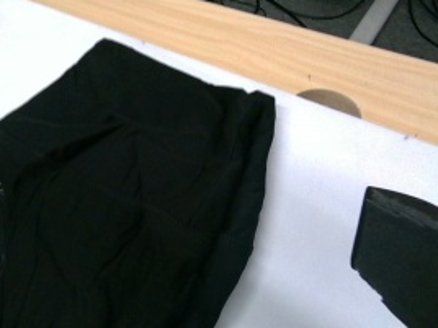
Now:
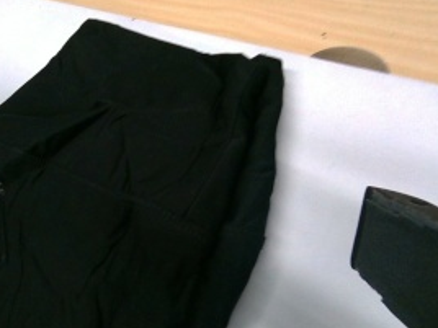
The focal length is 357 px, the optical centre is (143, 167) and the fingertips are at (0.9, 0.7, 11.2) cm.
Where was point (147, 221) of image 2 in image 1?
[157, 225]
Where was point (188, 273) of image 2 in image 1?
[189, 273]
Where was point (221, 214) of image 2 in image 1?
[219, 224]
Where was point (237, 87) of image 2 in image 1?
[237, 117]
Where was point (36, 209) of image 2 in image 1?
[53, 208]
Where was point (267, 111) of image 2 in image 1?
[260, 140]
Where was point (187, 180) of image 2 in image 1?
[191, 193]
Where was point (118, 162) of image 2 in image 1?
[130, 172]
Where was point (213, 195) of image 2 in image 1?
[213, 208]
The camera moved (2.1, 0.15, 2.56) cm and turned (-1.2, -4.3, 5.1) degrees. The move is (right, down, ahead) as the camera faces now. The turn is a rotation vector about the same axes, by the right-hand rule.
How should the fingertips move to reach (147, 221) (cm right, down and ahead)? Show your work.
Same point in image 1: (157, 225)
Lens distortion: small
Without the rotation = (157, 225) rotated by (1.2, 4.3, -5.1) degrees = (189, 215)
Disparity in x = 189 − 147 = 42 px
Pixels from centre = 189 − 143 = 46 px
Depth = (focal length × move right − pixels from centre × move ahead) ÷ disparity = (357 × 2.1 − 46 × 2.56) ÷ 42 = (749.7 − 117.76) ÷ 42 = 631.94 ÷ 42 = 15.0 cm
Right of the camera = (x − centre x) × depth ÷ focal length = (147 − 143) × 15.0 ÷ 357 = 0.2 cm
Down from the camera = (y − centre y) × depth ÷ focal length = (221 − 167) × 15.0 ÷ 357 = 2.3 cm
From the fingertips = (right, down, depth) − fingertips = (0.2, 2.3, 15.0) − (0.9, 0.7, 11.2) = (-0.7, 1.6, 3.8) cm
Would the fingertips close on that exact spot? no
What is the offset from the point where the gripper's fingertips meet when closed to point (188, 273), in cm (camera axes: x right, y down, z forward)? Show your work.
Same point in image 1: (189, 273)
Lens distortion: small
Without the rotation = (189, 273) rotated by (1.2, 4.3, -5.1) degrees = (225, 261)
Disparity in x = 225 − 188 = 37 px
Pixels from centre = 225 − 143 = 82 px
Depth = (focal length × move right − pixels from centre × move ahead) ÷ disparity = (357 × 2.1 − 82 × 2.56) ÷ 37 = (749.7 − 209.92) ÷ 37 = 539.78 ÷ 37 = 14.6 cm
Right of the camera = (x − centre x) × depth ÷ focal length = (188 − 143) × 14.6 ÷ 357 = 1.8 cm
Down from the camera = (y − centre y) × depth ÷ focal length = (273 − 167) × 14.6 ÷ 357 = 4.3 cm
From the fingertips = (right, down, depth) − fingertips = (1.8, 4.3, 14.6) − (0.9, 0.7, 11.2) = (0.9, 3.6, 3.4) cm
Would the fingertips close on that exact spot? no
